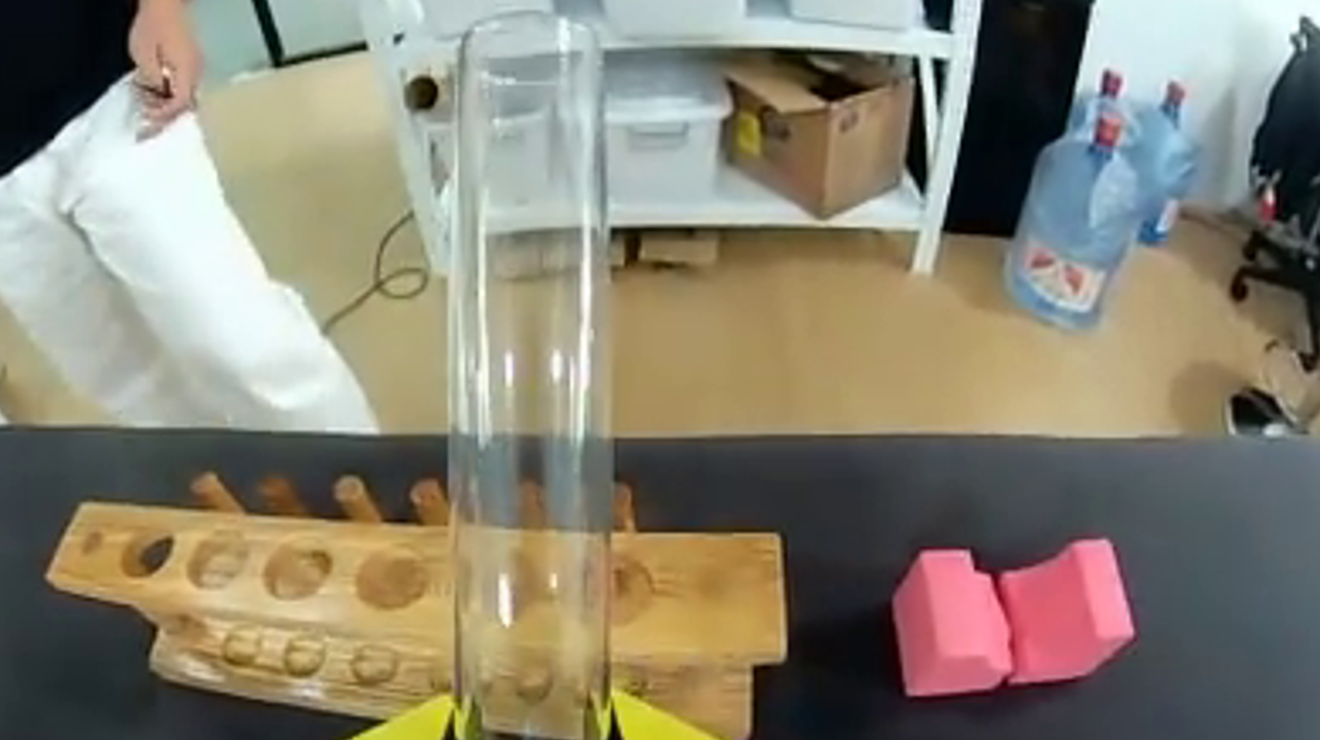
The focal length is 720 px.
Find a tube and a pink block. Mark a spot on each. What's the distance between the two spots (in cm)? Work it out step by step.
Tube: at (534, 276), depth ≈ 11.0 cm
Pink block: at (955, 643), depth ≈ 20.7 cm
Offset across the image ≈ 16.5 cm
Depth offset = 20.7 - 11.0 = 9.7 cm
Total distance = sqrt(offset across the image^2 + depth offset^2) = sqrt(16.5^2 + 9.7^2) = 19.1 cm
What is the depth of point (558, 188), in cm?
11.1
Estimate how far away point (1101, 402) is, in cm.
118.8
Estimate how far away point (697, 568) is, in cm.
18.2
